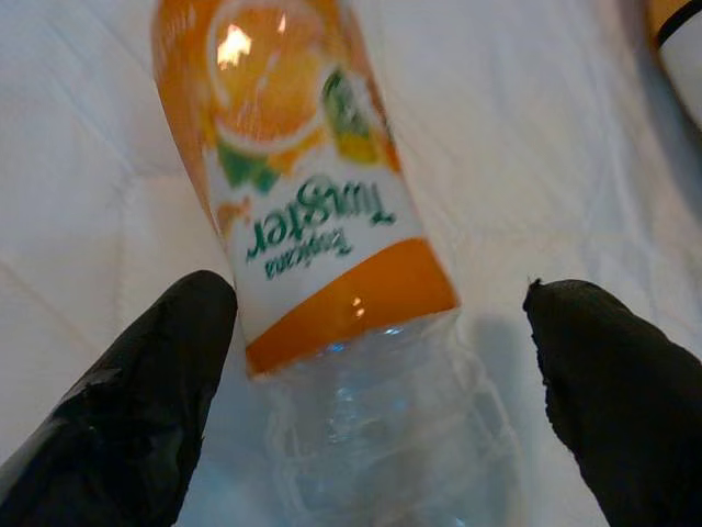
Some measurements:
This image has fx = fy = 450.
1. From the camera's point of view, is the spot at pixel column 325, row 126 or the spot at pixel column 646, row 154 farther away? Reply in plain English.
The spot at pixel column 646, row 154 sits farther back.
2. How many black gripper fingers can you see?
Two
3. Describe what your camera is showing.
A clear plastic bottle with an orange and white Tropicana Twister label lies on a white cloth-like surface between two black gripper fingers, with part of another object at the top right.
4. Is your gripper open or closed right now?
Your gripper is open.
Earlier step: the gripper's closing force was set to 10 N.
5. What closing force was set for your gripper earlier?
10 N
